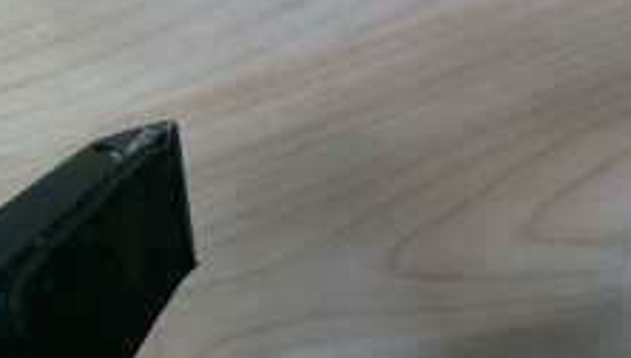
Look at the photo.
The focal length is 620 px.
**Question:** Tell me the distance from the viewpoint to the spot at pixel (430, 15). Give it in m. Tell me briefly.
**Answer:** 0.110 m from the camera.

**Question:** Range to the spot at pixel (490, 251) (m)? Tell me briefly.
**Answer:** 0.119 m from the camera.

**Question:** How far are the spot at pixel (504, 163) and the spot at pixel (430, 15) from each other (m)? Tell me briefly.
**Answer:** Somewhere around 0.031 m.

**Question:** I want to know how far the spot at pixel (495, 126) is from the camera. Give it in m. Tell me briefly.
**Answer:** Close to 0.112 m.

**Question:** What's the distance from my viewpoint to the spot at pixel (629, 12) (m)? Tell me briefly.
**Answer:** Approximately 0.100 m.

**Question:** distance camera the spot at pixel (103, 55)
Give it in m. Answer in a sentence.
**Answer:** It's roughly 0.128 m from the lens.

